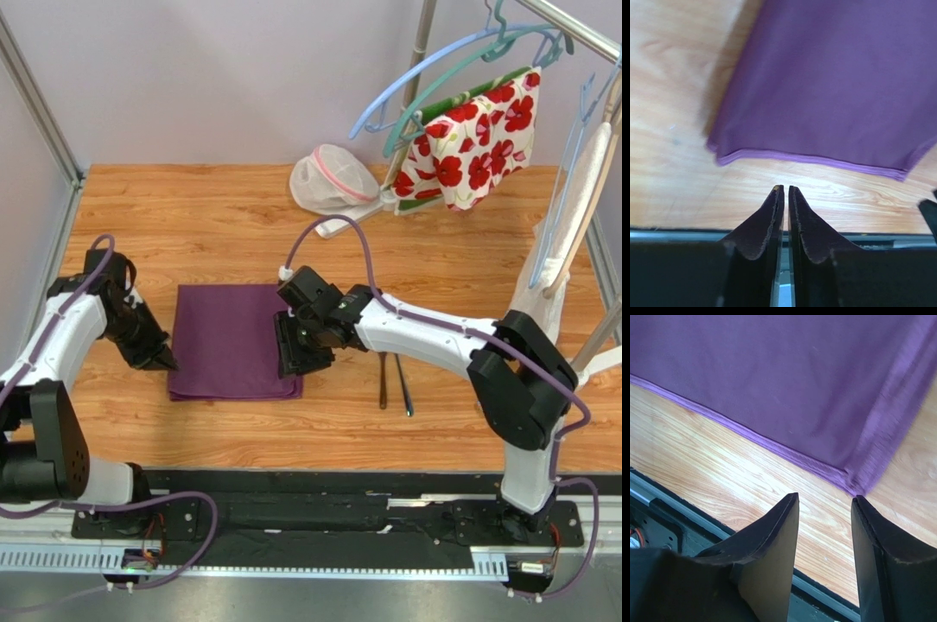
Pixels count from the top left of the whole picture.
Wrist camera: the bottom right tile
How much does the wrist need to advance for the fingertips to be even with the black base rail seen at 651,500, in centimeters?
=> 9.7 centimeters
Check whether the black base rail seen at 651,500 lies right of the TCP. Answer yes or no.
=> no
